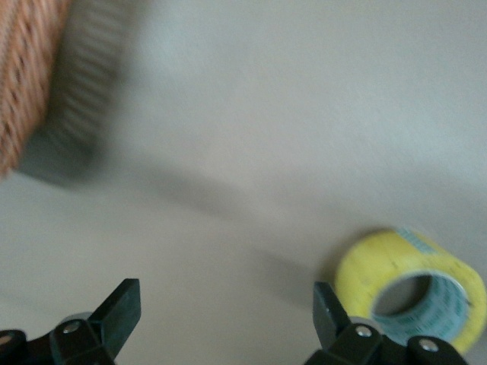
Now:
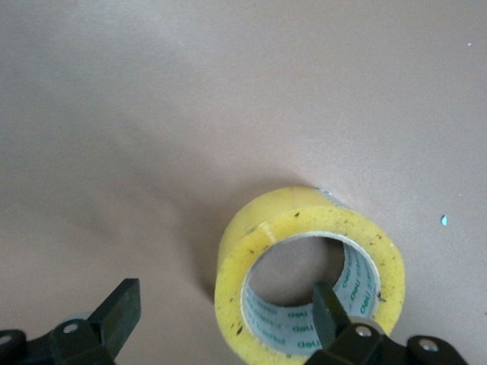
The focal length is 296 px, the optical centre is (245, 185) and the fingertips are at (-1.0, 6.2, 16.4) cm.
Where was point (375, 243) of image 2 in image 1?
[455, 269]
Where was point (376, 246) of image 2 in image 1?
[456, 270]
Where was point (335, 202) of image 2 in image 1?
[416, 244]
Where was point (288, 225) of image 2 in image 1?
[392, 274]
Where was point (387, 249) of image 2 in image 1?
[465, 271]
